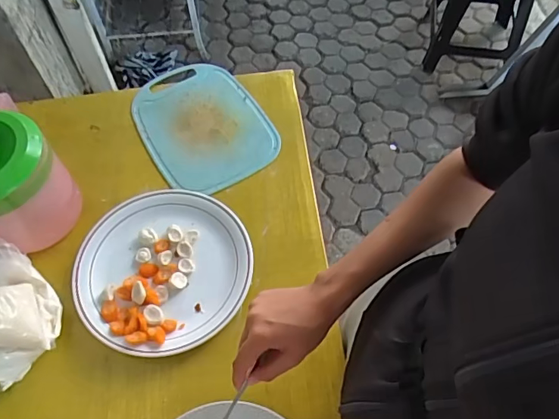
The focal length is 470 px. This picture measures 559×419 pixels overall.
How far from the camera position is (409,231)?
18.04 inches

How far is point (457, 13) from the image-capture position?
1.801 metres

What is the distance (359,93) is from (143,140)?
1374mm

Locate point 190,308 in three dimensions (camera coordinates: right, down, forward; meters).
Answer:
(-0.112, 0.124, 0.585)

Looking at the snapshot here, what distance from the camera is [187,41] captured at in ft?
6.606

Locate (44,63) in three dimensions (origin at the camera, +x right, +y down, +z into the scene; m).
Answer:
(-0.536, -0.333, 1.068)

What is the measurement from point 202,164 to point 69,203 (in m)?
0.192

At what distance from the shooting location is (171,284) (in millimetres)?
599

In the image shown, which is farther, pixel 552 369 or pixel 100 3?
pixel 100 3

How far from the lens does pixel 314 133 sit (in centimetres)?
180.3

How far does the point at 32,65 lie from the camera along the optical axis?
103.6 centimetres

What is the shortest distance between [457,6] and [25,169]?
1.703 m

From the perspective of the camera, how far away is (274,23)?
88.17 inches

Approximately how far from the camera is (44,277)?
600 millimetres

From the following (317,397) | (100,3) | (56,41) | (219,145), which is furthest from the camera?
(100,3)

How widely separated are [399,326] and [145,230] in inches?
14.67

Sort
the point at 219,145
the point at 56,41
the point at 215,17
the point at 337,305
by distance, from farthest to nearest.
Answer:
the point at 215,17 > the point at 56,41 > the point at 219,145 > the point at 337,305

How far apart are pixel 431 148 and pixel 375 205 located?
33.7 cm

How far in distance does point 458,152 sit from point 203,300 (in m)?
0.347

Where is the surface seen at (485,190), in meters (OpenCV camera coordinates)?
(0.196, -0.018, 0.445)

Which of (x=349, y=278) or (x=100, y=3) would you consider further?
(x=100, y=3)

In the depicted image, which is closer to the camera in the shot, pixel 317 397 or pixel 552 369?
pixel 552 369

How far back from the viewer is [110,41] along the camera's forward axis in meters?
1.931
